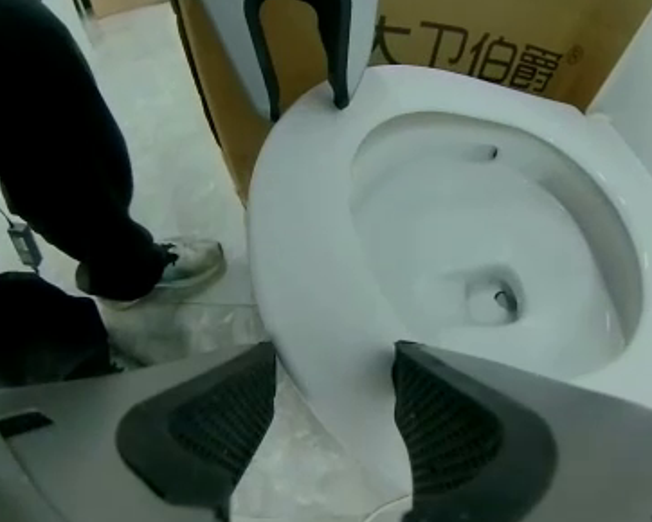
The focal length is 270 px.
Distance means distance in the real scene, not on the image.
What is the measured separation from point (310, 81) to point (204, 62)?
14.0 cm

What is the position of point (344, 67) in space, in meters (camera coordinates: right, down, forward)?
(0.011, -0.120, 0.142)

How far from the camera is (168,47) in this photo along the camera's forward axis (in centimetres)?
96.7

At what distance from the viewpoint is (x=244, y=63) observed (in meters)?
0.12

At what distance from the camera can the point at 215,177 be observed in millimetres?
635

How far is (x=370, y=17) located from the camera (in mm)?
123

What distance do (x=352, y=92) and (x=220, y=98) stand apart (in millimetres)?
255

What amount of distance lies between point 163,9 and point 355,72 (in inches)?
91.71

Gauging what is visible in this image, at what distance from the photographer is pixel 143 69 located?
887 millimetres

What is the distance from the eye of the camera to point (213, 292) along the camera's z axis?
1.738 feet

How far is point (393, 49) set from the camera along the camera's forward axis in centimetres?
26.1

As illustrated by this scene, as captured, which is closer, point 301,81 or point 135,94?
point 301,81

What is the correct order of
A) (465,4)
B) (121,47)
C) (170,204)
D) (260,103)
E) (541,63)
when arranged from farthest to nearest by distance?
(121,47), (170,204), (541,63), (465,4), (260,103)

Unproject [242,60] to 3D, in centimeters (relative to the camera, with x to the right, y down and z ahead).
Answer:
(-5.0, -11.1, 12.4)

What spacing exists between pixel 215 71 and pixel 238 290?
1.280 feet

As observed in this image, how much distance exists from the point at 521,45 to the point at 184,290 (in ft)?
2.30

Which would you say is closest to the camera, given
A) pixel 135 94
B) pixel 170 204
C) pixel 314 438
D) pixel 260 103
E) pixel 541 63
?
pixel 260 103

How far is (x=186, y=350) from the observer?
1.659ft

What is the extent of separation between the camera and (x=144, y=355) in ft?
1.62

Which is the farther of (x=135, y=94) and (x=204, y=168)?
(x=135, y=94)

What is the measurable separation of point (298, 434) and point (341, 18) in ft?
1.83

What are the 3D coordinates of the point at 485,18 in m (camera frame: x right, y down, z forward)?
(0.198, -0.285, 0.216)

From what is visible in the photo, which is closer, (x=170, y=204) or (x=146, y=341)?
(x=146, y=341)
